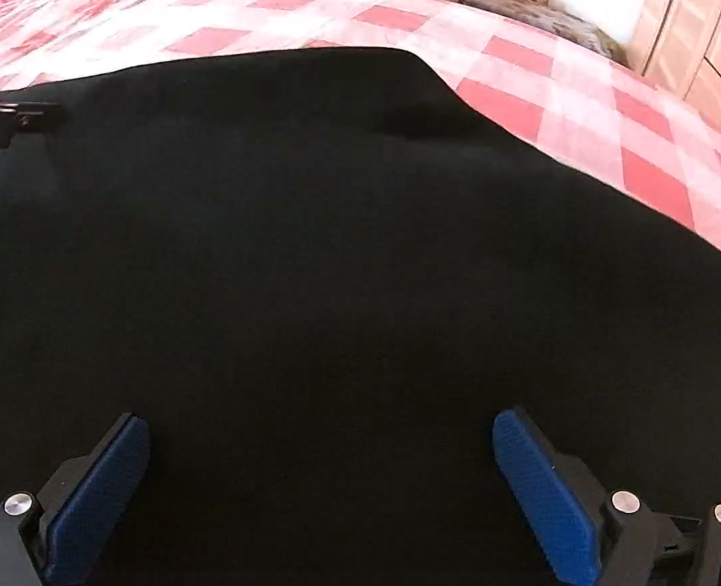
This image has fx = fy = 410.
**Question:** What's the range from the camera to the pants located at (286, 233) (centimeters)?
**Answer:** 14.3 centimeters from the camera.

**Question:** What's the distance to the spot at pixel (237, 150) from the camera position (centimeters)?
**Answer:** 16.6 centimeters from the camera.

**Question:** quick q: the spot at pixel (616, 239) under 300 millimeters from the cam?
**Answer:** Yep.

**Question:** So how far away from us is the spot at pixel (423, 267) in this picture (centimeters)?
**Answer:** About 13.6 centimeters.

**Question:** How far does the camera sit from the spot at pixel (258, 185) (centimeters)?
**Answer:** Looks like 15.5 centimeters.

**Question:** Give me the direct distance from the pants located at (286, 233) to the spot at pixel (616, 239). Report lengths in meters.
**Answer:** 0.130 meters or so.

